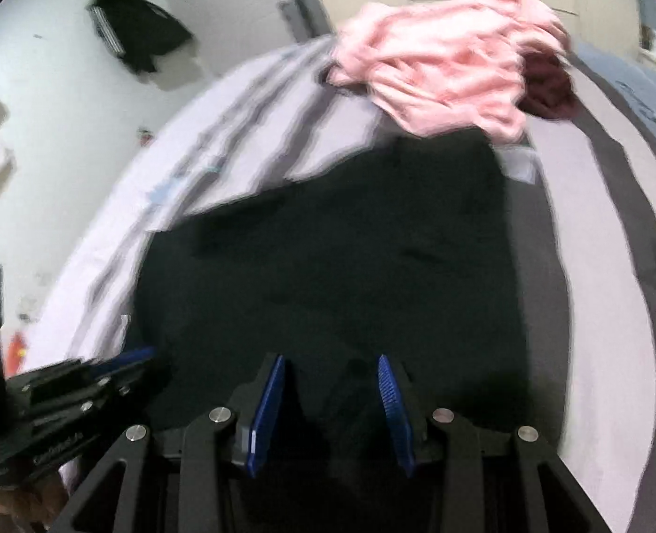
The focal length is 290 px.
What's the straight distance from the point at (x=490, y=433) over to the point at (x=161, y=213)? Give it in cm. That's roughly 37.0 cm.
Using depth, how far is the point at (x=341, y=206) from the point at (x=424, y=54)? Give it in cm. About 19.1 cm apart.
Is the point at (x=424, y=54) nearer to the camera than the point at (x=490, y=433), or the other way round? The point at (x=490, y=433) is the nearer one.
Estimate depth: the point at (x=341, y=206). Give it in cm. Around 17.9 cm.
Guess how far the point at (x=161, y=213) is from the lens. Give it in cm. Somewhere near 31.3 cm.
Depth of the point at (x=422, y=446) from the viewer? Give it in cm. 6.3 cm from the camera.
